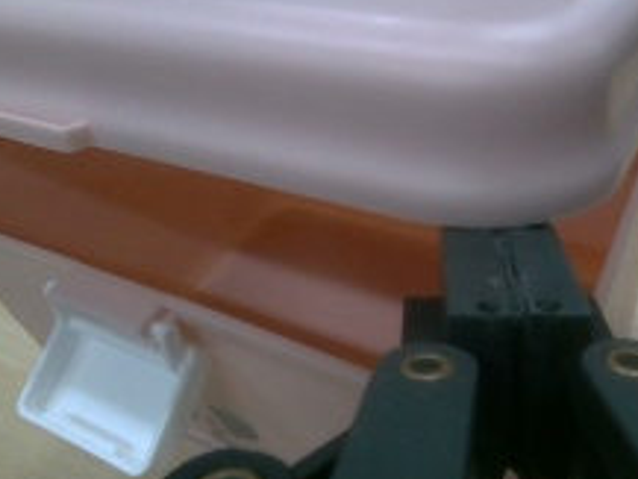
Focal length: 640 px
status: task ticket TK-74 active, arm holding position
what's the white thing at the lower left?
a flipped-open plastic latch
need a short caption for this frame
Wrist view of a gripper at a plastic container
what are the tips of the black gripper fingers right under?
the pale lid
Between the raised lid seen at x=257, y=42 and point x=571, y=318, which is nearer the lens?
point x=571, y=318
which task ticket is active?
TK-74
